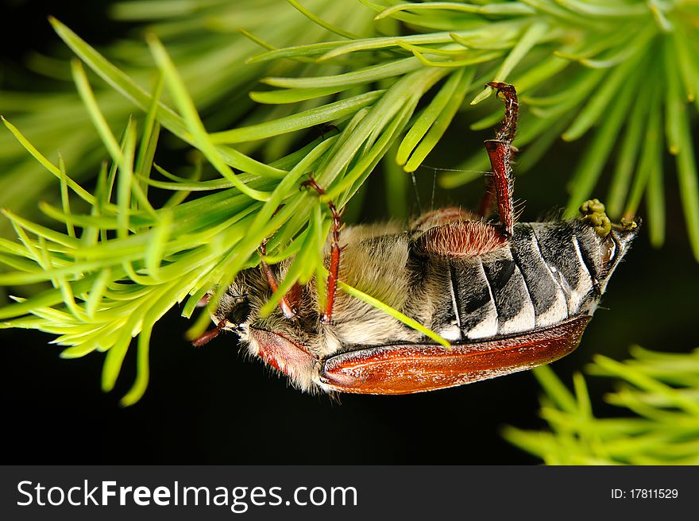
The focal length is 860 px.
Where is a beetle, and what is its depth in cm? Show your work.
Location: (436, 289)
Opposite edges: (195, 343), (633, 238)
Size in the image = √((633 − 195)² + (343 − 238)²) = 450 px
Real size ≈ 2.8 cm
Depth = focal length × real size ÷ size in the image = 860 × 2.8 ÷ 450 = 5.4 cm
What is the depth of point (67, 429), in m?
0.072
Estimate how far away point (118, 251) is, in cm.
3.4
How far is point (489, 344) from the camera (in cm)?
5.3
